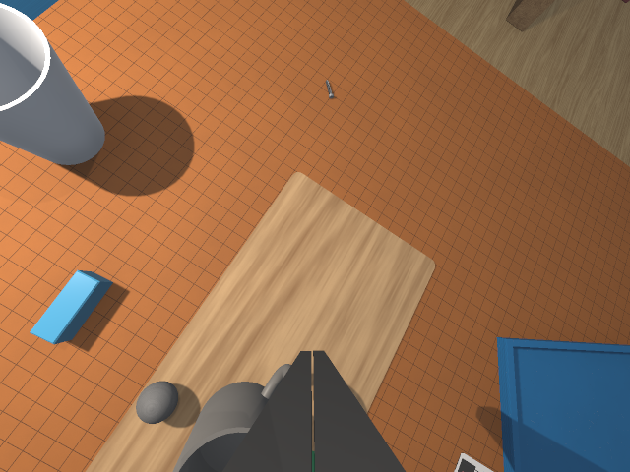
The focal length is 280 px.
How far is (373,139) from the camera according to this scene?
1.151 ft

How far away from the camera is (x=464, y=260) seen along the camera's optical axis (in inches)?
13.54

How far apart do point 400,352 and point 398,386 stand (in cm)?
3.5

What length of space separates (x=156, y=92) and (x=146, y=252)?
0.581 feet

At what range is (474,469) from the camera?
0.298 m

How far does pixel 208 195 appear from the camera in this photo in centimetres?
29.7

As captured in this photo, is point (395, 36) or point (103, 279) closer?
point (103, 279)

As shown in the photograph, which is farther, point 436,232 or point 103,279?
point 436,232

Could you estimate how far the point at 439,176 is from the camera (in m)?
0.360

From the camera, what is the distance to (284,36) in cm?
35.3

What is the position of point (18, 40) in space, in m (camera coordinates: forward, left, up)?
(0.216, 0.231, 0.152)

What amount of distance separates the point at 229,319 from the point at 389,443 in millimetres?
208

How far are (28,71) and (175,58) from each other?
133mm

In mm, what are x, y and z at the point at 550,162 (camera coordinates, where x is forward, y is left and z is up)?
(403, -341, 106)

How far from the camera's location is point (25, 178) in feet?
0.871

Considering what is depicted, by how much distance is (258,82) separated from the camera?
334 millimetres

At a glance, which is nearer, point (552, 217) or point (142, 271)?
point (142, 271)

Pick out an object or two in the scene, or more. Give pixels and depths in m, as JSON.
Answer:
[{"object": "bolt", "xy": [329, 89], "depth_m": 0.346}, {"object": "cup", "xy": [48, 104], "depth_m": 0.202}, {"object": "block", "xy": [71, 307], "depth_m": 0.232}, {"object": "mug", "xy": [223, 419], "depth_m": 0.192}, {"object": "ball", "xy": [157, 402], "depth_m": 0.226}, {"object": "tray", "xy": [564, 405], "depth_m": 0.330}]
